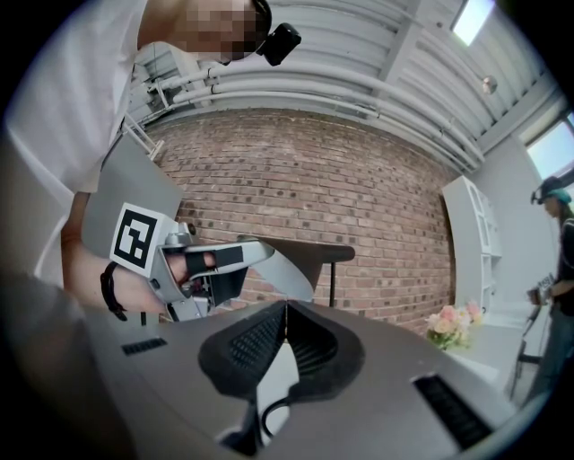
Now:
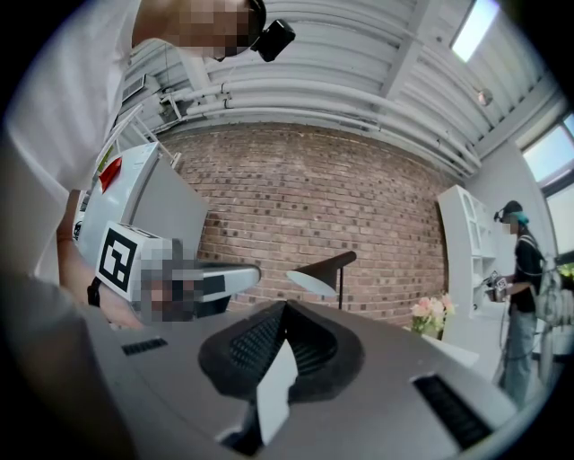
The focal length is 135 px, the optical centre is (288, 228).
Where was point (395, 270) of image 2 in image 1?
[399, 270]
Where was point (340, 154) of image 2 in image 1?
[335, 138]
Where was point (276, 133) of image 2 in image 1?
[265, 118]
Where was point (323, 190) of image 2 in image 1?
[315, 176]
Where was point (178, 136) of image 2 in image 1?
[165, 125]
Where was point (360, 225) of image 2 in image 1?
[359, 215]
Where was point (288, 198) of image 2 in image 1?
[273, 183]
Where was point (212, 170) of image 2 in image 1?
[193, 156]
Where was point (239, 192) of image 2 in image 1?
[218, 178]
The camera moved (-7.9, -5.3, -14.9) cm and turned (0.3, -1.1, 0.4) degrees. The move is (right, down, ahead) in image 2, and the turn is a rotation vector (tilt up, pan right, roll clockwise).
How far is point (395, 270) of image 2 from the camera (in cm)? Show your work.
Same point in image 1: (399, 270)
Lens distortion: too large to triangulate
Estimated depth ~ 84.1 cm
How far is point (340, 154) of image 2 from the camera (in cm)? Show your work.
Same point in image 1: (335, 138)
Lens distortion: too large to triangulate
Estimated depth ~ 113.1 cm
